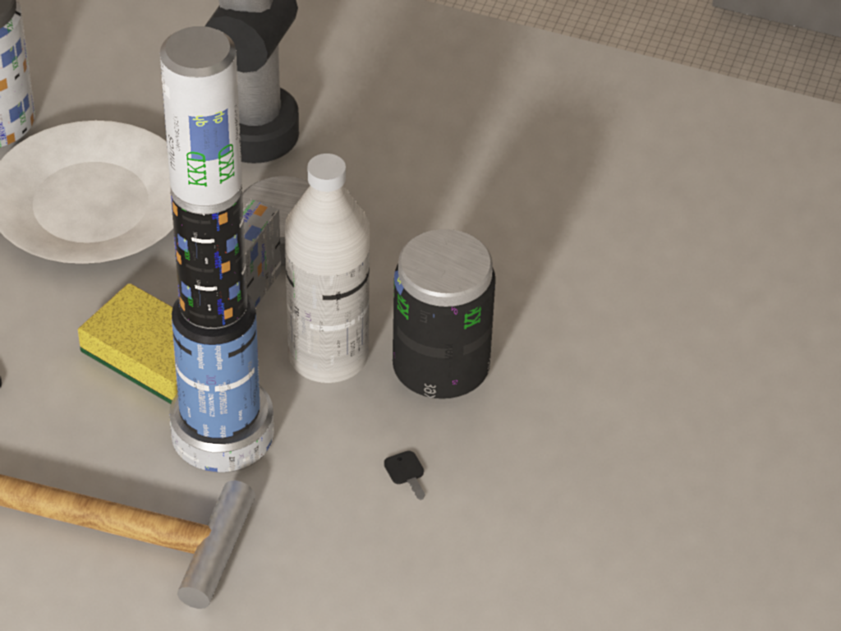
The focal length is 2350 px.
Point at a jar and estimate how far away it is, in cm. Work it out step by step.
Pixel: (443, 314)
Opposite edges: (438, 398), (447, 229)
Apparent size = sqrt((447 - 438)^2 + (398 - 229)^2) = 169 px
Actual size: about 14.6 cm
Distance = focal length * actual size / apparent size = 2350 * 14.6 / 169 = 203.0 cm
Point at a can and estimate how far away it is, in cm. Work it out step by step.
Pixel: (217, 374)
Opposite edges: (176, 368), (258, 365)
Apparent size = sqrt((258 - 176)^2 + (368 - 365)^2) = 82 px
Actual size: about 6.5 cm
Distance = focal length * actual size / apparent size = 2350 * 6.5 / 82 = 186.3 cm
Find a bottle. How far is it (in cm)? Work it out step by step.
Pixel: (328, 277)
Opposite edges: (286, 268), (369, 268)
Apparent size = 369 - 286 = 83 px
Actual size: about 6.8 cm
Distance = focal length * actual size / apparent size = 2350 * 6.8 / 83 = 192.5 cm
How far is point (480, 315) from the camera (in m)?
1.92
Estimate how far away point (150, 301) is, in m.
2.02
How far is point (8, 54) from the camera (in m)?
2.11
